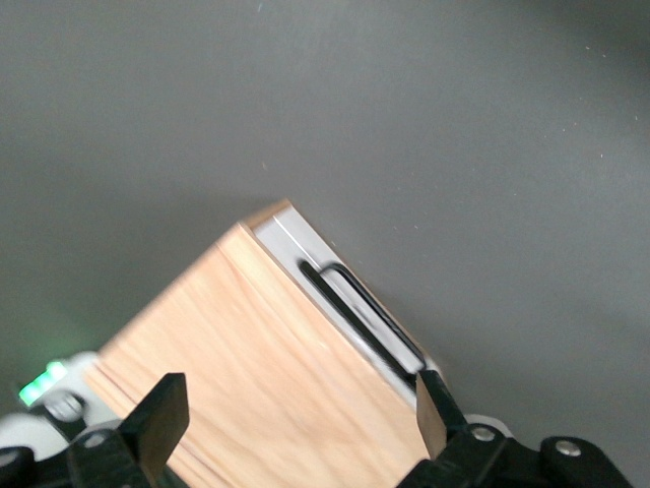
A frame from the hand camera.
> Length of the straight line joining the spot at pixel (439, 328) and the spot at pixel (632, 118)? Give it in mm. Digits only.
371
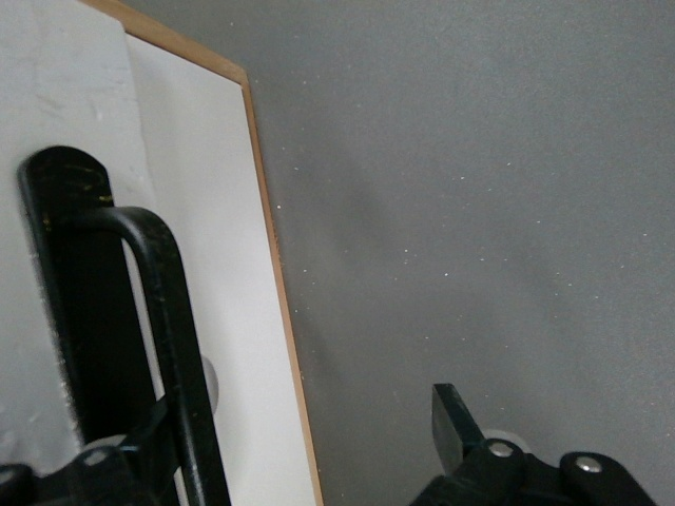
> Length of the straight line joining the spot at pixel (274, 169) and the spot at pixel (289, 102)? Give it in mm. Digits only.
45
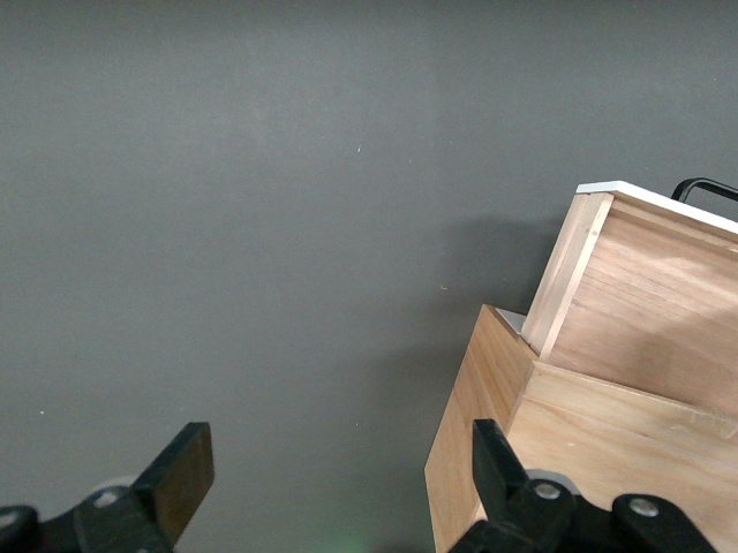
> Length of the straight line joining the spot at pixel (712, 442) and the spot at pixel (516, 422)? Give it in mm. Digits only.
174
